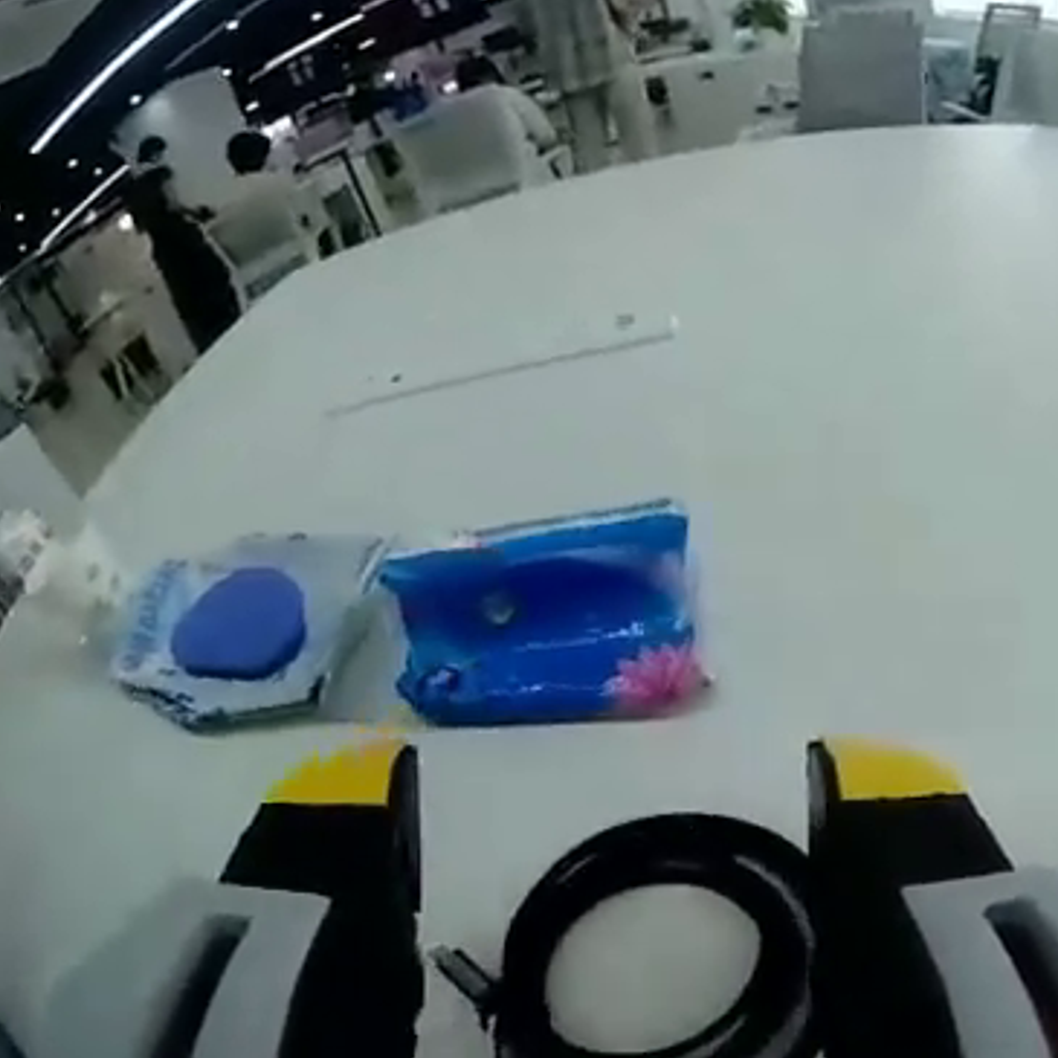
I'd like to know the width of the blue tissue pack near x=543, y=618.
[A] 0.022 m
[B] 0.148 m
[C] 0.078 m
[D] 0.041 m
C

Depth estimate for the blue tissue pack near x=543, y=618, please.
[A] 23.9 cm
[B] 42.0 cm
A

